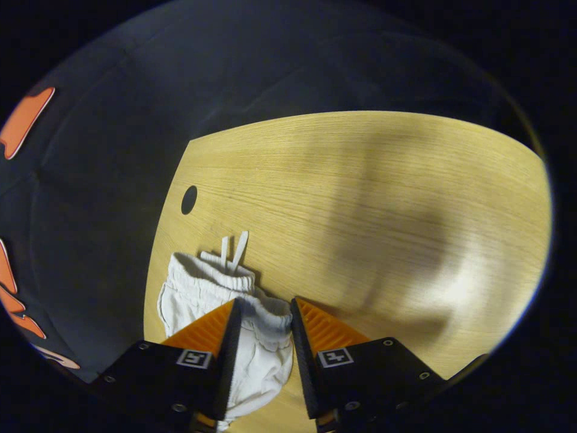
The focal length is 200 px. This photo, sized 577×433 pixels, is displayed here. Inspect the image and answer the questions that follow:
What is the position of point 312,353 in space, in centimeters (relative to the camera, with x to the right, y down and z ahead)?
(1.4, 7.2, 6.8)

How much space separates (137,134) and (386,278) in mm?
479

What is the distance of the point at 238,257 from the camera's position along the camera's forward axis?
0.186 meters

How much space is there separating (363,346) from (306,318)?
46 mm

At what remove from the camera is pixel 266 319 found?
0.385 ft

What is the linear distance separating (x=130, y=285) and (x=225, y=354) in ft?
1.566

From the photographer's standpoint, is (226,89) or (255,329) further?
(226,89)

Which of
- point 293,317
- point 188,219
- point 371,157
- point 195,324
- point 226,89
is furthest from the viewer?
point 226,89

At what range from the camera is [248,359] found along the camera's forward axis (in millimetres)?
118

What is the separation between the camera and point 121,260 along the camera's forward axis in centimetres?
31.3

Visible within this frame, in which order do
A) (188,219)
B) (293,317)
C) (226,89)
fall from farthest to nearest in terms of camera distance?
(226,89) → (188,219) → (293,317)

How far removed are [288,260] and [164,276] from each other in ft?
0.912

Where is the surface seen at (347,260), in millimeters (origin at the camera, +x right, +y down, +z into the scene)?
(43, 35, 131)

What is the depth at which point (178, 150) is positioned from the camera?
0.384 m

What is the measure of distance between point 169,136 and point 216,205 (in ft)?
0.930

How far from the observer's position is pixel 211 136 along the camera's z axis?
0.330 metres

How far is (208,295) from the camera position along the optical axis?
0.503ft

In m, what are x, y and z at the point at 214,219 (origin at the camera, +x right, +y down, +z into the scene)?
(-0.096, 0.004, 0.237)

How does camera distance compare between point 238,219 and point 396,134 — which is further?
point 238,219

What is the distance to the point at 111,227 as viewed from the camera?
0.283 meters

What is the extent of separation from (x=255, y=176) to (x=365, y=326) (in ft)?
0.646

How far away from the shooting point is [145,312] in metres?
0.349

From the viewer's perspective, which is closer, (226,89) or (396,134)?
(396,134)
